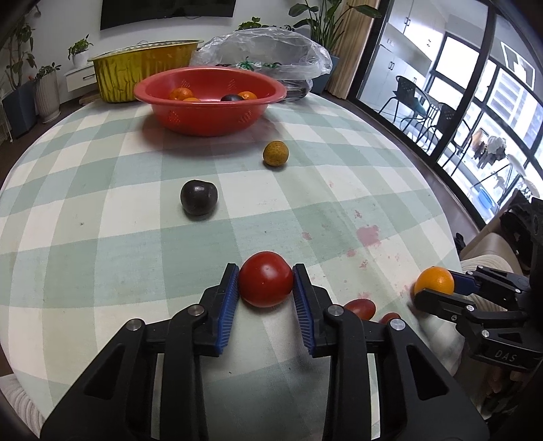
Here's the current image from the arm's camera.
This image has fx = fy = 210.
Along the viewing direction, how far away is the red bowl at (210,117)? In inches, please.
7.4 in, roughly.

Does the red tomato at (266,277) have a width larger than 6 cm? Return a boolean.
false

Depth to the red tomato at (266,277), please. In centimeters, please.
10.7 cm, roughly.

